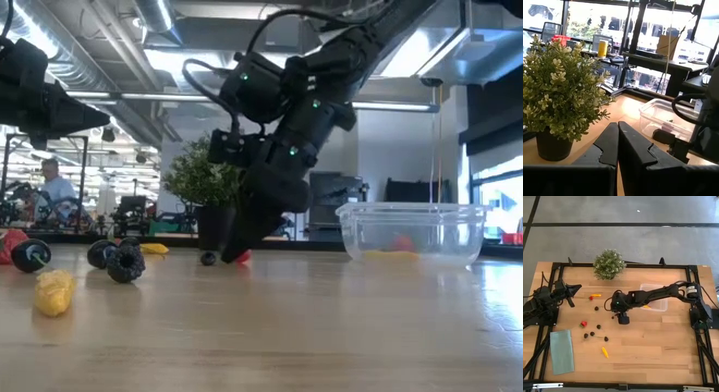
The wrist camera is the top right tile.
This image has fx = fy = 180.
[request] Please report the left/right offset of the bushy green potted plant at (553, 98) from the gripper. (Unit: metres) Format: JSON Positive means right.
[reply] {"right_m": -0.078}
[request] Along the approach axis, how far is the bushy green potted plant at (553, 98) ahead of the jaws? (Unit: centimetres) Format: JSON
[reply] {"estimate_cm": 13.7}
